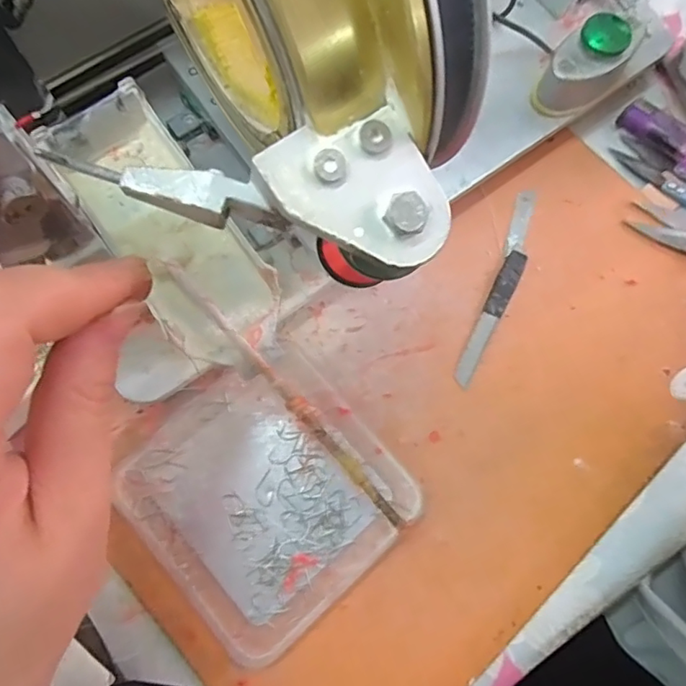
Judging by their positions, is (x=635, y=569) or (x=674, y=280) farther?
(x=674, y=280)

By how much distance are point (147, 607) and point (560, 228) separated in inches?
10.72

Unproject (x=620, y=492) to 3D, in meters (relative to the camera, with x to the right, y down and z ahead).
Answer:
(0.131, 0.071, 0.260)

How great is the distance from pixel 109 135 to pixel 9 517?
0.19m

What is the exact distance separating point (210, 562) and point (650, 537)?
8.01 inches

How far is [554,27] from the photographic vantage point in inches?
11.99

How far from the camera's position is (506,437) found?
0.27m

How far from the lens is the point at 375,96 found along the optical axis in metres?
0.13

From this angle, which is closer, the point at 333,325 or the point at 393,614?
the point at 393,614

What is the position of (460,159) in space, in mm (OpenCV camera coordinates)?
(60, -94, 282)

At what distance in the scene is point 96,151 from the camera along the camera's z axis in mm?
259

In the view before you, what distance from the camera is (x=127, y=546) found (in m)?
0.24

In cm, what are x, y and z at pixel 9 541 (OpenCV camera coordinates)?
(-7.4, 4.4, 12.3)

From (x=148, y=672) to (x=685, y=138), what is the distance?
375 millimetres

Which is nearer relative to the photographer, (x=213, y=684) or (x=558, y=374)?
(x=213, y=684)

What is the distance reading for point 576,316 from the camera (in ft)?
0.92

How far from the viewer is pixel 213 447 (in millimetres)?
258

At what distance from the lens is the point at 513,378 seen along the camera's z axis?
272 millimetres

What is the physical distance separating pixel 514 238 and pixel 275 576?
0.669 feet

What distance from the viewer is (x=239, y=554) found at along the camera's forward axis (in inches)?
9.63

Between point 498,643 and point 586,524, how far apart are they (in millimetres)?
67
